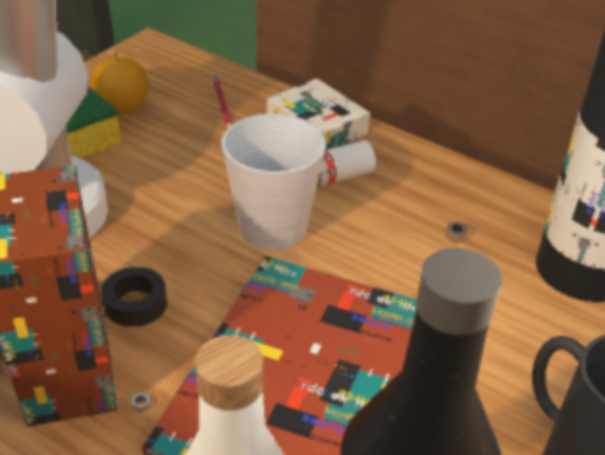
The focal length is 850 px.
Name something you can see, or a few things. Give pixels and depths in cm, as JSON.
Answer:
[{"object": "box", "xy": [43, 294], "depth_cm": 54.1}, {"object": "mug", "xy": [602, 436], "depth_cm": 52.2}]

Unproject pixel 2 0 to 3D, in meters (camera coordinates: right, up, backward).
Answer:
(-0.216, 0.162, -0.631)

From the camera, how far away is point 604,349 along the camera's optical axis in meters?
0.558

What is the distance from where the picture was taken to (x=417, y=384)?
0.341m

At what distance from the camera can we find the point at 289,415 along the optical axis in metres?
0.622

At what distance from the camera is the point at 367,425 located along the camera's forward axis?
373 mm

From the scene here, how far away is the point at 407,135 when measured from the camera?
36.54 inches

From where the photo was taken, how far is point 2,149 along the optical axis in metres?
0.697

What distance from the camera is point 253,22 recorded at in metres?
2.843

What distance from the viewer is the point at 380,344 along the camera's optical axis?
2.230 feet
